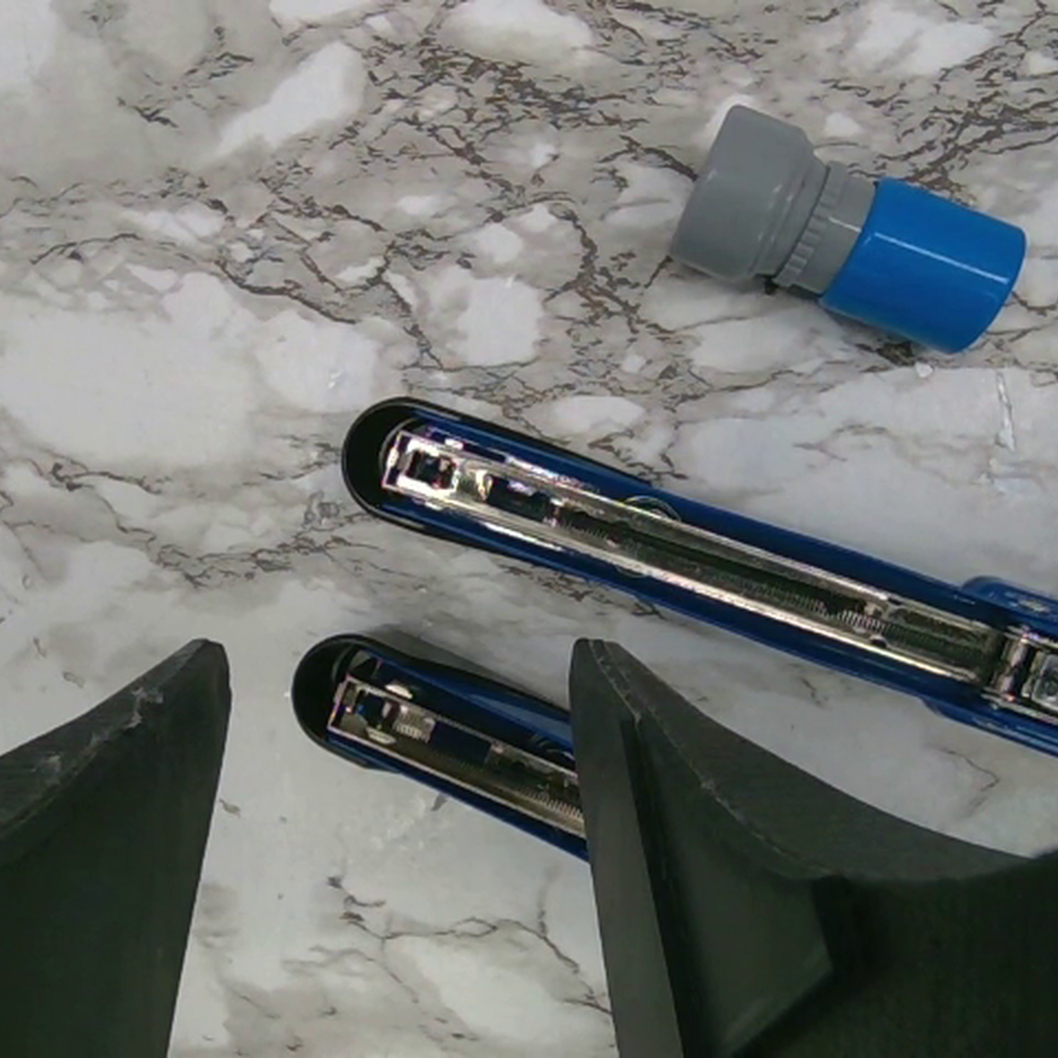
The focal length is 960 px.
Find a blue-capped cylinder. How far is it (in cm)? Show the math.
Pixel: (858, 241)
Opposite edges: (700, 178), (1000, 306)
Size in the image = √((1000 - 700)² + (306 - 178)²) = 326 px
Actual size ≈ 6.3 cm
Depth = focal length · actual size / size in the image = 960 · 6.3 / 326 = 18.6 cm
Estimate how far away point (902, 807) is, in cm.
21.7
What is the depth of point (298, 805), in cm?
24.3
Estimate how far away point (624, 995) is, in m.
0.110
